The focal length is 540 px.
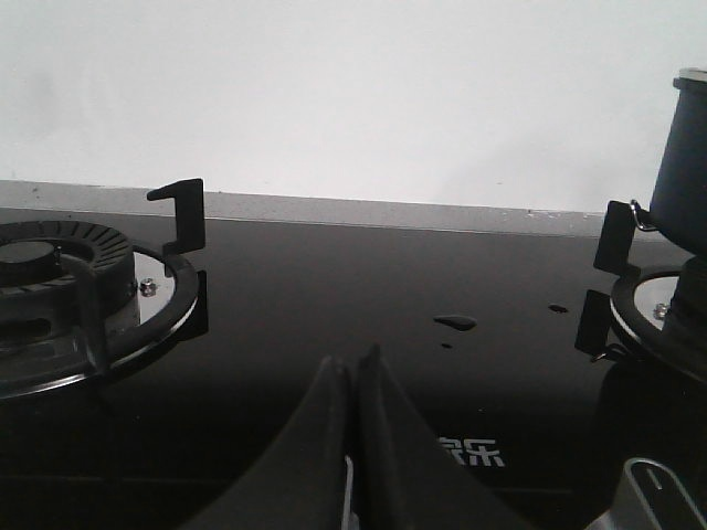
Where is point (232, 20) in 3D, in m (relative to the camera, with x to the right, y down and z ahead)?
(-0.110, -0.201, 0.494)

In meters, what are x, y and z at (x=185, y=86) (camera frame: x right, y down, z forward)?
(-0.158, -0.146, 0.513)

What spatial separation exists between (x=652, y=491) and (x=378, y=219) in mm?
348

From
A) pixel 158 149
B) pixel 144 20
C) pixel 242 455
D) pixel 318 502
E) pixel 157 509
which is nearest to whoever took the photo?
pixel 318 502

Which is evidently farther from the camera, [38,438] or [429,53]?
[429,53]

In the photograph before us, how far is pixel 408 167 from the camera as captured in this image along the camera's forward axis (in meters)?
0.55

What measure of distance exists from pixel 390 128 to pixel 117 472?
0.40 meters

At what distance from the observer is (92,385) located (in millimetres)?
259

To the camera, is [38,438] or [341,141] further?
[341,141]

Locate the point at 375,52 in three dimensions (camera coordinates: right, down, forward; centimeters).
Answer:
(1.9, -17.7, 50.9)

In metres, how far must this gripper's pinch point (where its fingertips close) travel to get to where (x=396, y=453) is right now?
0.04

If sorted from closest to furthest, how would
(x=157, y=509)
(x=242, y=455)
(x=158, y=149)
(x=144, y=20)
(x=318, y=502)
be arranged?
(x=318, y=502) < (x=157, y=509) < (x=242, y=455) < (x=144, y=20) < (x=158, y=149)

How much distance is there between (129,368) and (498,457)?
0.18 meters

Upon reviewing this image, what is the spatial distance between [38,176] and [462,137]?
0.42 metres

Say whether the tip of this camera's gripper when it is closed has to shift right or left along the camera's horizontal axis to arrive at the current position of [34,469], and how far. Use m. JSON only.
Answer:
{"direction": "left", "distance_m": 0.122}

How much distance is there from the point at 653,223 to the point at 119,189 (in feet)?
1.52

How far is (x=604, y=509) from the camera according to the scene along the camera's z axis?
20.8 centimetres

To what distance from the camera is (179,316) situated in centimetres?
30.7

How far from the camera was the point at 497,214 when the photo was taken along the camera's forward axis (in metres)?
0.54

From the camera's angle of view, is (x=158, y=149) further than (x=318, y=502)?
Yes

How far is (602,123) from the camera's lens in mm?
540

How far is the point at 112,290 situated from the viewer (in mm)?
298

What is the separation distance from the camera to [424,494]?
0.07 metres

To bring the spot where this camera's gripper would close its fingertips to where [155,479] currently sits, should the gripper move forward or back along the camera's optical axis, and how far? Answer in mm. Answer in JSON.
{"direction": "forward", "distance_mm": 93}

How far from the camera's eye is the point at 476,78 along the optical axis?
521mm

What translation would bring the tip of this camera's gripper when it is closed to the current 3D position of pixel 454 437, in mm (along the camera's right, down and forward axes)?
(44, 52, 123)

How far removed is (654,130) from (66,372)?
21.50 inches
